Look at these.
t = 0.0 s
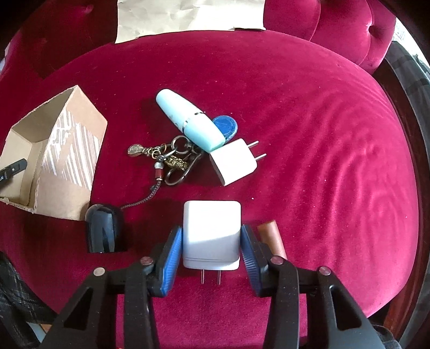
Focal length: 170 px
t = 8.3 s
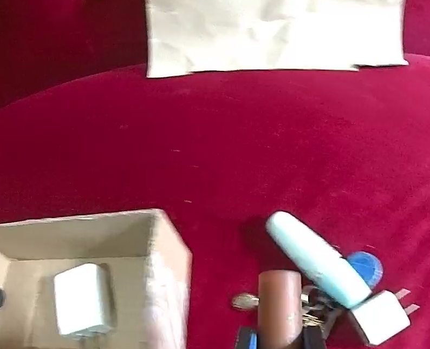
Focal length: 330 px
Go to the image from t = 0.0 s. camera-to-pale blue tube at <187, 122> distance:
14 cm
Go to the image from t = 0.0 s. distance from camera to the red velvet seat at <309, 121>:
16 cm
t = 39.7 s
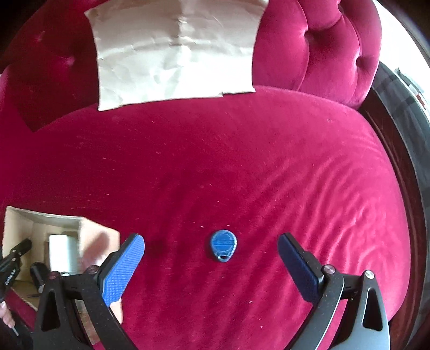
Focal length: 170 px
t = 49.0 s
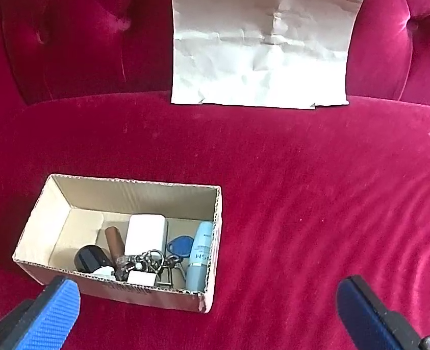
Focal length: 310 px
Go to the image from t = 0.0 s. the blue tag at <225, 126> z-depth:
15 cm
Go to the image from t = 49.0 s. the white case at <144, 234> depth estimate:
33 cm
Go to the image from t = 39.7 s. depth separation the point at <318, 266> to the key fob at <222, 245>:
9 cm
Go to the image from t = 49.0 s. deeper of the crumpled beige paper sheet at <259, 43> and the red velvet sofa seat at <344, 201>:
The crumpled beige paper sheet
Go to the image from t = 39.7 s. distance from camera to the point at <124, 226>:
17 cm
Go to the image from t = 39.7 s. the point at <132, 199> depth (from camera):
18 cm
